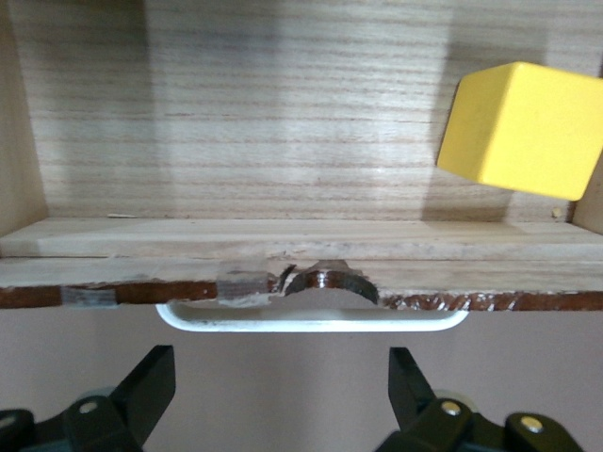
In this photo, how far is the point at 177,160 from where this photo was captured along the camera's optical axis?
0.640 feet

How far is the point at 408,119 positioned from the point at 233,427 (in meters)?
0.342

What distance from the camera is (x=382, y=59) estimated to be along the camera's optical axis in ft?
0.612

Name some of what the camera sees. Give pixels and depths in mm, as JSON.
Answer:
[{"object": "yellow block", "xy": [523, 127], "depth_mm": 149}, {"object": "white handle", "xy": [312, 320], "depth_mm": 194}]

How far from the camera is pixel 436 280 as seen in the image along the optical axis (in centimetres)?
15.6

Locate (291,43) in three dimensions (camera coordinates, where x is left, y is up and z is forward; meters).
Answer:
(0.006, 0.094, 0.182)

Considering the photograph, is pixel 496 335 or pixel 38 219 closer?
pixel 38 219

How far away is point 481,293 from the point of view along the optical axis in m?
0.147

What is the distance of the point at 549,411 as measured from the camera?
0.384 meters

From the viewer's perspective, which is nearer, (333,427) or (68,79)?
(68,79)

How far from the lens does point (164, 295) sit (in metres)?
0.141

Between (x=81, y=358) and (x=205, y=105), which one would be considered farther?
(x=81, y=358)

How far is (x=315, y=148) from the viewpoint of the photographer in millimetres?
196

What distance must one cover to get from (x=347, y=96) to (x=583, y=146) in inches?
4.25

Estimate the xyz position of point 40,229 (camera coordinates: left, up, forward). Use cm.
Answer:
(13.1, 0.0, 18.0)

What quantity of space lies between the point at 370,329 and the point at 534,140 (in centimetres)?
11.8

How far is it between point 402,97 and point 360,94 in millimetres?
23

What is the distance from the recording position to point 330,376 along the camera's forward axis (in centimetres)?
36.5
